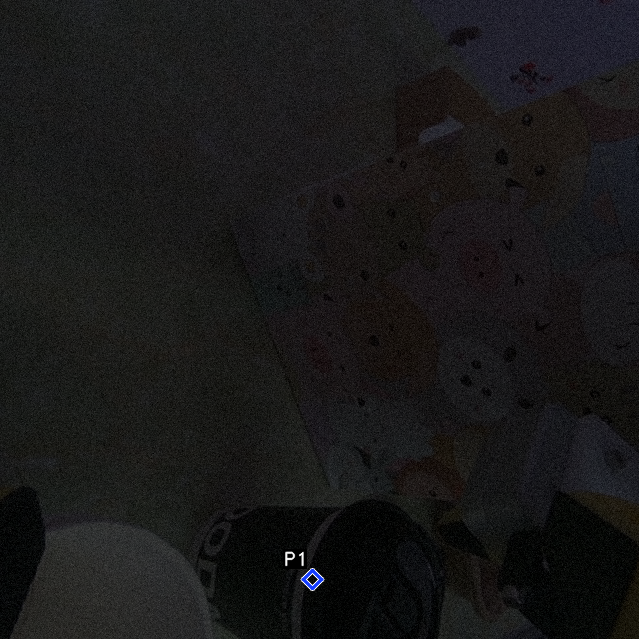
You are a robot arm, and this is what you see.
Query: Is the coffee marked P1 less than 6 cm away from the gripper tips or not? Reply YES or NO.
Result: NO
